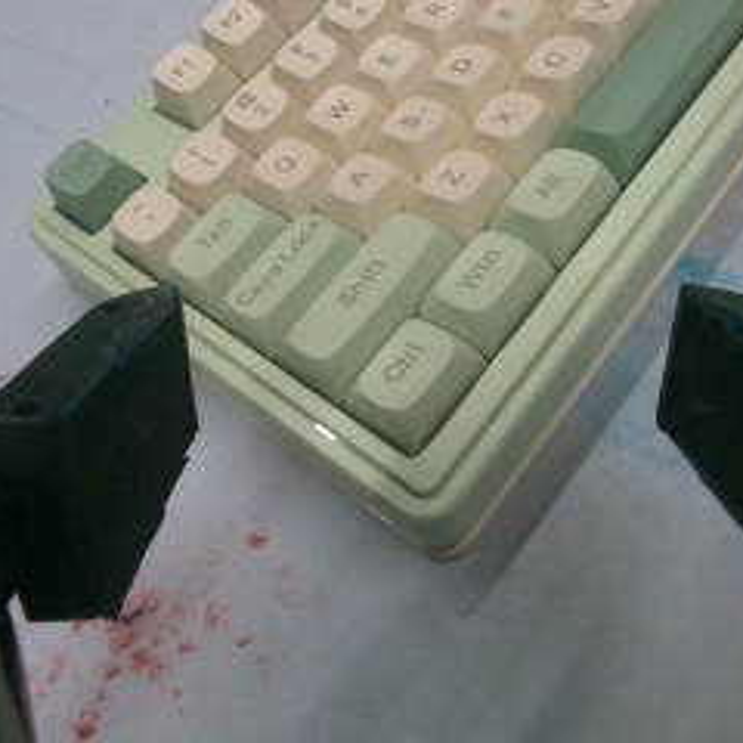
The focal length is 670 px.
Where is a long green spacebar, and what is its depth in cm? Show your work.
Pixel: (633, 109)
Endpoints: (631, 46), (695, 96)
Span in the image = √((695 − 631)² + (96 − 46)²) = 81 px
Real span ≈ 1.7 cm
Depth = focal length × real span ÷ span in the image = 670 × 1.7 ÷ 81 = 14.1 cm
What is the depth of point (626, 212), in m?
0.13
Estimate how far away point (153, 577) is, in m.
0.15
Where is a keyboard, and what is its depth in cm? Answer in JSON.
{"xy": [413, 178], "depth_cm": 14.8}
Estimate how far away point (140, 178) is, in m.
0.17
